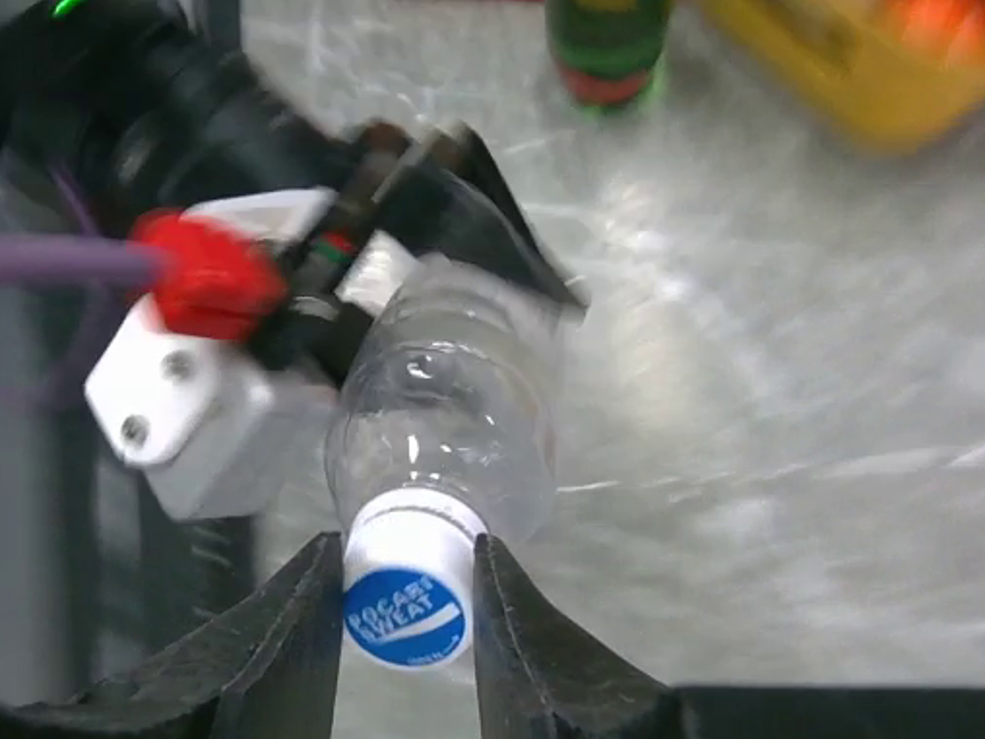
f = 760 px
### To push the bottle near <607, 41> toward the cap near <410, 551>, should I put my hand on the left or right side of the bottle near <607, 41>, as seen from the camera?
right

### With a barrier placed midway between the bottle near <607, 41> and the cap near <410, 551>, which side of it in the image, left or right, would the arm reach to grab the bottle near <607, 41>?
right

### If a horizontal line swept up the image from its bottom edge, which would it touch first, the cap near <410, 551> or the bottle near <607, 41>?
the cap

